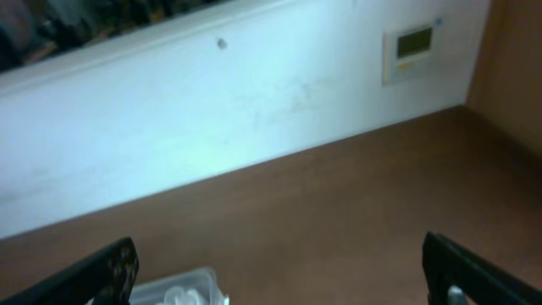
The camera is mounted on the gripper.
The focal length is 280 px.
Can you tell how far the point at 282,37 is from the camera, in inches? About 22.4 inches from the camera.
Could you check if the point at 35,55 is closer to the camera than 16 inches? No.
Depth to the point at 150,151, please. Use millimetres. The depth is 693 millimetres.
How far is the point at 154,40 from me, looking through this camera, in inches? It's roughly 21.2 inches from the lens.
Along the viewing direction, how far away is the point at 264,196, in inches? Looks like 26.2 inches.
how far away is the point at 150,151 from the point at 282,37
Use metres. That's roughly 0.422 metres.
